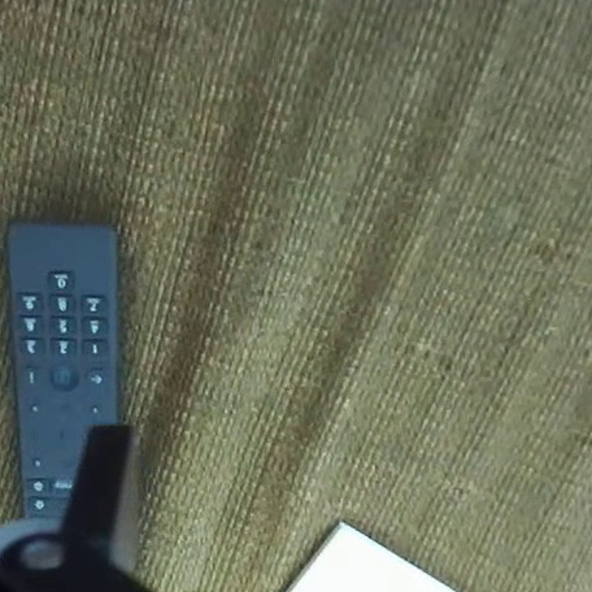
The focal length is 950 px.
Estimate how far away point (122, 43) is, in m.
0.377
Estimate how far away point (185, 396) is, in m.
0.415
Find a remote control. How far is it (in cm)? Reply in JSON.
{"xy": [65, 271], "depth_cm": 38.8}
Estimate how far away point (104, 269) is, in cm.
38.7
